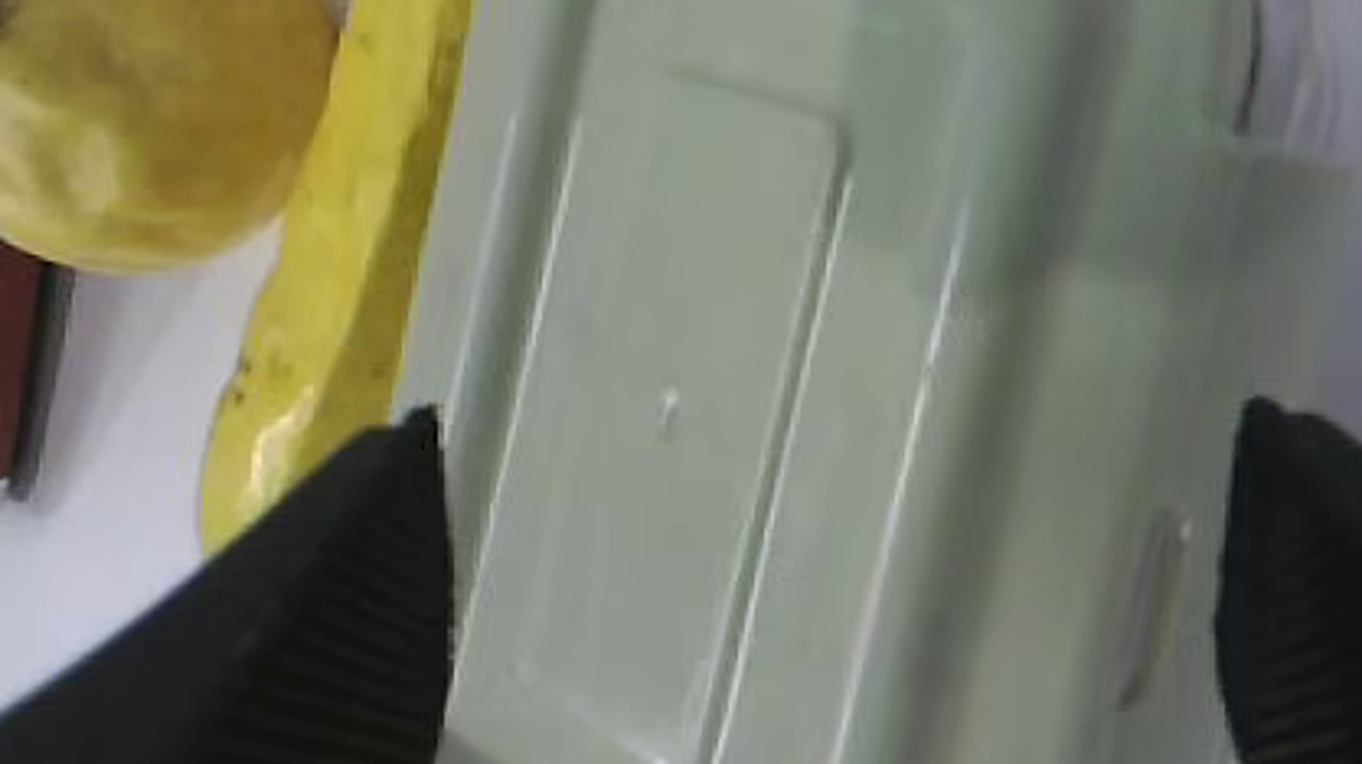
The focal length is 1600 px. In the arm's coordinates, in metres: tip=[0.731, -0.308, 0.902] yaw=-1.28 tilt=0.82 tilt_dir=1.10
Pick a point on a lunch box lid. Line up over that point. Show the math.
Lunch box lid: at (837, 341)
Where the gripper would land: (1037, 485)
Offset right in the image ≈ -0.021 m
Offset up in the image ≈ 0.014 m
Image right, in the arm's axes = (cos(yaw), sin(yaw)) = (cos(-1.28), sin(-1.28)) = (0.287, -0.958)
Image up, in the arm's axes = (-sin(yaw), cos(yaw)) = (0.958, 0.287)
Move = offset right · image right + offset up · image up = -0.021 · (0.287, -0.958) + 0.014 · (0.958, 0.287) = (0.007, 0.024) m
Goal = tip + move = (0.731, -0.308) + (0.007, 0.024) = (0.738, -0.284) m
Distance to move = √(0.007² + 0.024²) = 0.025 m
Lined up before moving (within 0.02 m)? 0.025 ≥ 0.02, so no
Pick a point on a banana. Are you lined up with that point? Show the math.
Banana: at (396, 79)
Where the gripper would land: (1037, 485)
Offset right in the image ≈ -0.125 m
Offset up in the image ≈ 0.054 m
Image right, in the arm's axes = (cos(yaw), sin(yaw)) = (cos(-1.28), sin(-1.28)) = (0.287, -0.958)
Image up, in the arm's axes = (-sin(yaw), cos(yaw)) = (0.958, 0.287)
Move = offset right · image right + offset up · image up = -0.125 · (0.287, -0.958) + 0.054 · (0.958, 0.287) = (0.016, 0.135) m
Goal = tip + move = (0.731, -0.308) + (0.016, 0.135) = (0.747, -0.173) m
Distance to move = √(0.016² + 0.135²) = 0.136 m
Lined up (within 0.02 m)? 0.136 ≥ 0.02, so no
